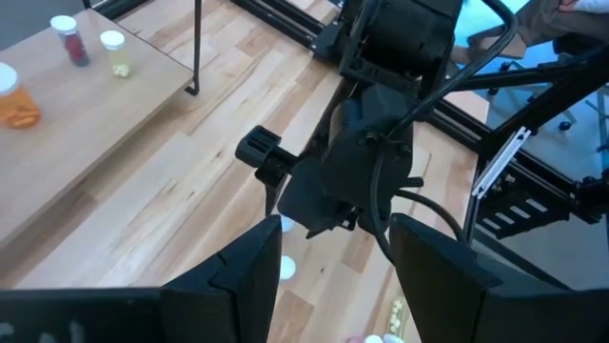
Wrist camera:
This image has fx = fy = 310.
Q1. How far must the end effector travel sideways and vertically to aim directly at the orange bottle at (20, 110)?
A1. 13.5 in left; 0.2 in up

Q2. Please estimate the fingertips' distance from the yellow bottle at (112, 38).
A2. 16.9 in

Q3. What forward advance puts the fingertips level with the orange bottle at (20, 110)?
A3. 10.1 in

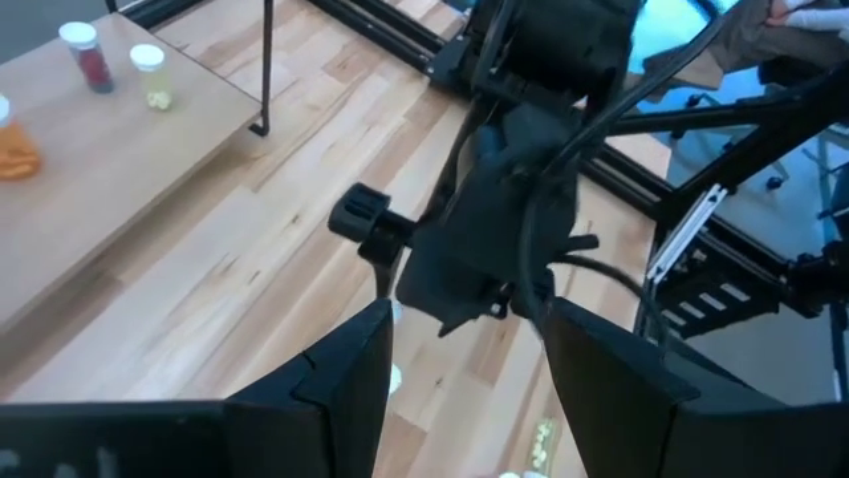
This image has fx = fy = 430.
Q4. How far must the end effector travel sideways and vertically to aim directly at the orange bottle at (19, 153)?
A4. 13.8 in left; 0.2 in up

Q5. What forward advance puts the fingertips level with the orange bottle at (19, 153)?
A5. 10.2 in

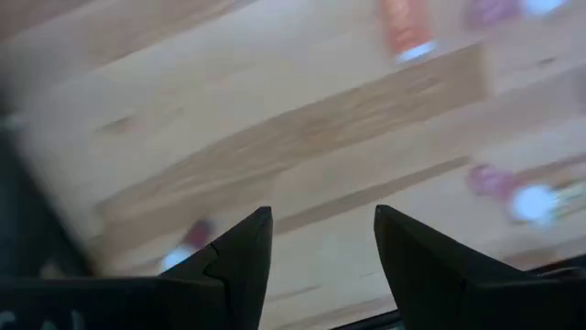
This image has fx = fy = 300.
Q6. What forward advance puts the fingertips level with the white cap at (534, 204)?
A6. 6.1 in

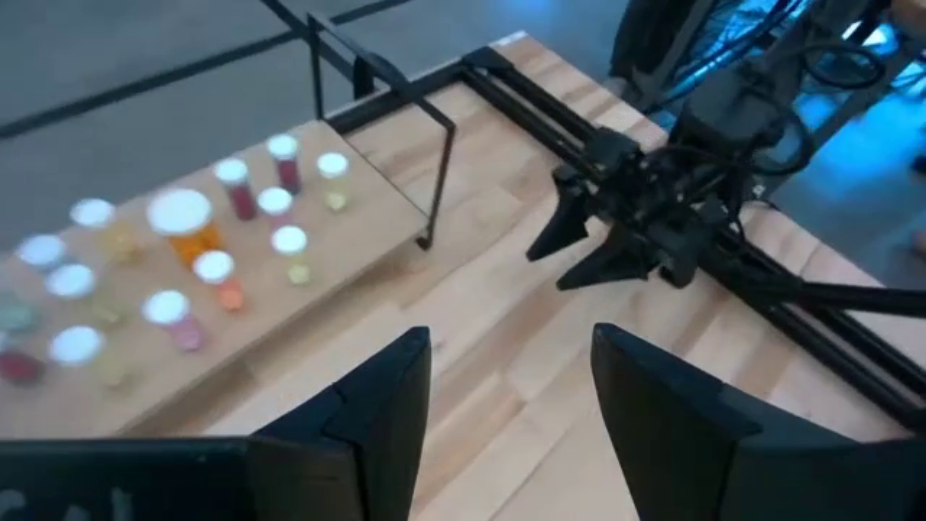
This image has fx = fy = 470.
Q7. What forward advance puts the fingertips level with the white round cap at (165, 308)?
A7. 8.4 in

